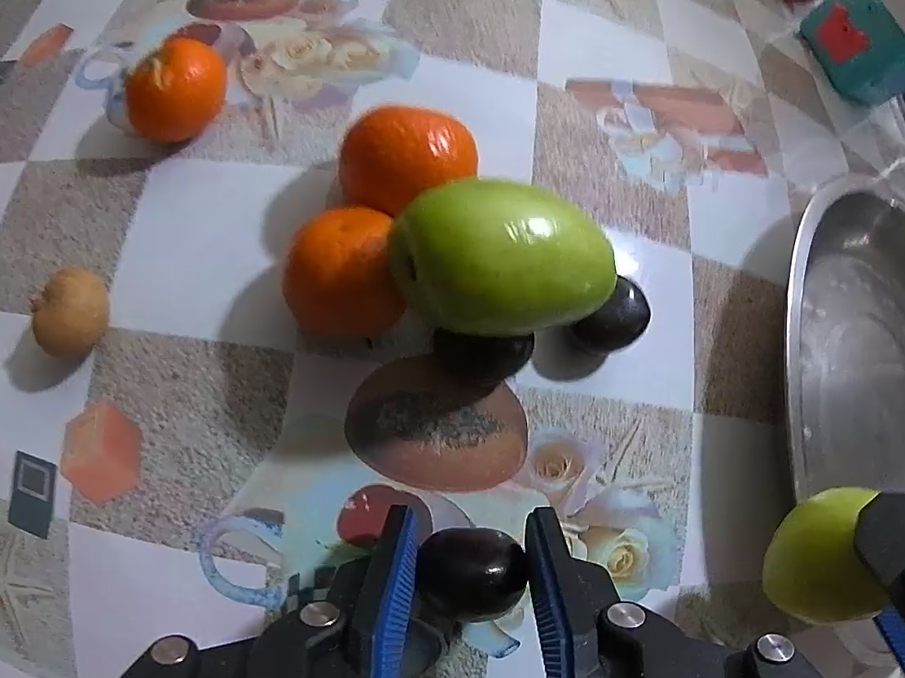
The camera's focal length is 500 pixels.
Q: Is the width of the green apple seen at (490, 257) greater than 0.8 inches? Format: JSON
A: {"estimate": true}
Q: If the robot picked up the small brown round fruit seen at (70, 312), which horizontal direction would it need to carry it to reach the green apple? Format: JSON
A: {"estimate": "right"}
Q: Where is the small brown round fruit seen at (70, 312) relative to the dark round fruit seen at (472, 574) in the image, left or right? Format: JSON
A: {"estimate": "left"}
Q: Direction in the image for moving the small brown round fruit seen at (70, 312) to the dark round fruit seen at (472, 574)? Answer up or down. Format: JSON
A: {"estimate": "down"}
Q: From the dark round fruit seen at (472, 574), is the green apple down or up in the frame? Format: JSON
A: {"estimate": "up"}
